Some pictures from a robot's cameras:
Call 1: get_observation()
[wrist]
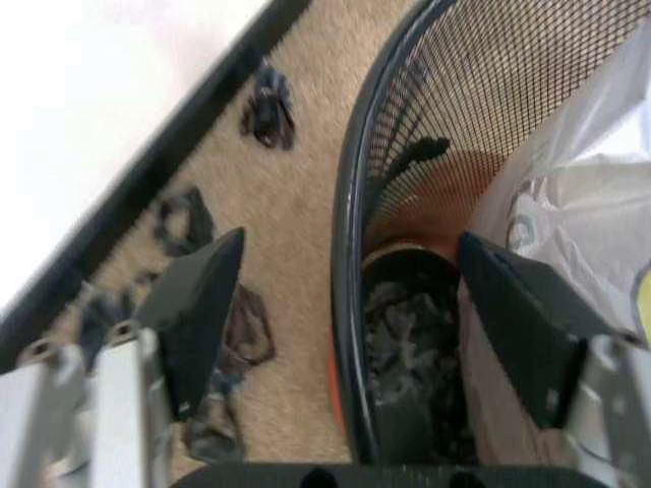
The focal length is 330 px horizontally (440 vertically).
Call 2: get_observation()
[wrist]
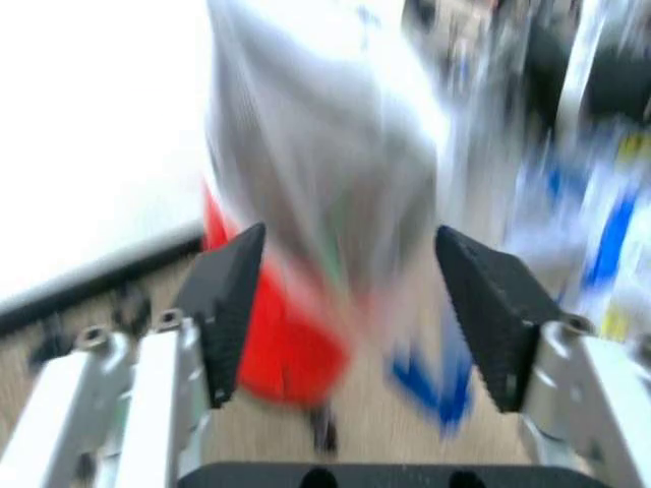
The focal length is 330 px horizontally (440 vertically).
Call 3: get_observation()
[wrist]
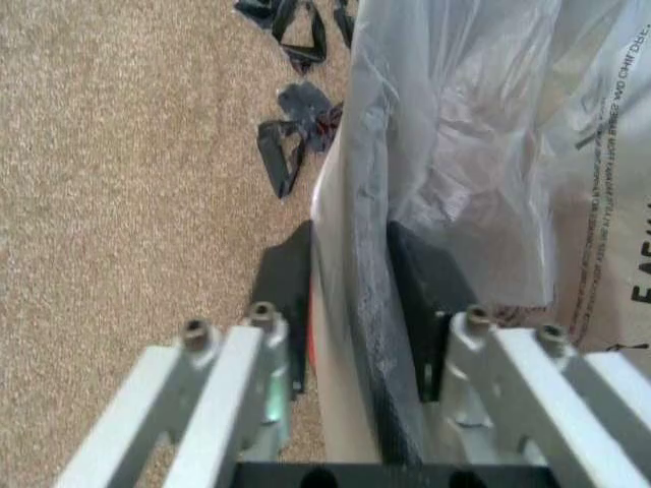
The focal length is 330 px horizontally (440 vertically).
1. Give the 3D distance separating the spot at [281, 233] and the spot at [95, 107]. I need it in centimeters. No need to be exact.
20 centimetres
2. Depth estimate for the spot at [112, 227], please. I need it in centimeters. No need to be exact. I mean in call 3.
30 centimetres
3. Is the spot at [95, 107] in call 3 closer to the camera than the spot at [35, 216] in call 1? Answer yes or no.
no
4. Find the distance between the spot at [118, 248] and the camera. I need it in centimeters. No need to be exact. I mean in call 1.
34 centimetres
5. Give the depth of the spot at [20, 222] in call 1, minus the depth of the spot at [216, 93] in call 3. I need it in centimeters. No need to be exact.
-10 centimetres
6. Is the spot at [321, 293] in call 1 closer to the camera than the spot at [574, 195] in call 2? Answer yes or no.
yes
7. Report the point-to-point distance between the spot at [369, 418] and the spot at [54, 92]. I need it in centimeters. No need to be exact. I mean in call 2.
52 centimetres
